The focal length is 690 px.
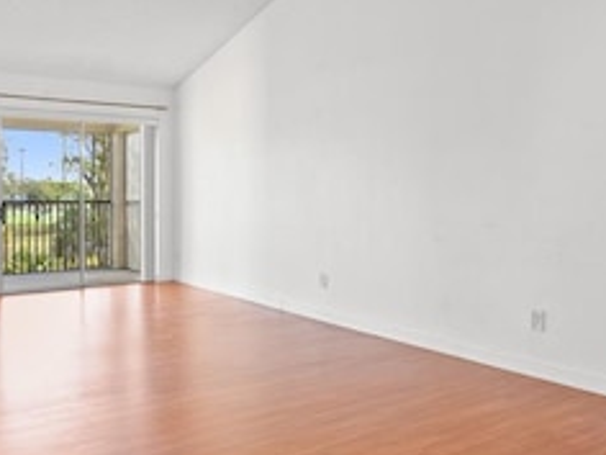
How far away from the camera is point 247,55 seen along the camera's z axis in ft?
21.9

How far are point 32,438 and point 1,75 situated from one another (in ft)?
15.8

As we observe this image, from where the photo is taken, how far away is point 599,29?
3789 mm

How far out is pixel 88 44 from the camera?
21.4 feet

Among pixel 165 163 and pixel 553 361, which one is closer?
pixel 553 361

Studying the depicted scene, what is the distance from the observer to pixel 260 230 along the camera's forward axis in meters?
6.62

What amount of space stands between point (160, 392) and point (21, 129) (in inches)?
176

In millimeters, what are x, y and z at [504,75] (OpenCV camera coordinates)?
(1275, -964, 4299)

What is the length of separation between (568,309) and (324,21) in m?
3.09

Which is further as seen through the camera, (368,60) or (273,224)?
(273,224)

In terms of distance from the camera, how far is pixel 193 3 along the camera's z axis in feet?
19.9

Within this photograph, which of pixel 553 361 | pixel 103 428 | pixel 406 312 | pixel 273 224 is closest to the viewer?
pixel 103 428

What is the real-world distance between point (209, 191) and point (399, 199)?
290 cm

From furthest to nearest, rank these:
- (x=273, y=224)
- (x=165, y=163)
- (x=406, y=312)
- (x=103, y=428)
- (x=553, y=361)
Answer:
(x=165, y=163), (x=273, y=224), (x=406, y=312), (x=553, y=361), (x=103, y=428)

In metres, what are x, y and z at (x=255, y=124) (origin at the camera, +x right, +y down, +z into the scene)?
(-0.45, -1.00, 6.61)

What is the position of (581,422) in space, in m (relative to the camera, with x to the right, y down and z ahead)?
(1.36, 0.94, 3.39)

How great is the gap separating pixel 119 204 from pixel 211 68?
2.24 metres

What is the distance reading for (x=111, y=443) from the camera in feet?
10.1

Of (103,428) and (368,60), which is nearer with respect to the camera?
(103,428)

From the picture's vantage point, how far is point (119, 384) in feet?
13.1

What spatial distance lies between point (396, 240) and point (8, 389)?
108 inches

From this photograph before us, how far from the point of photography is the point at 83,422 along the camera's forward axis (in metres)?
3.35

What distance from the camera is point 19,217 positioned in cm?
774
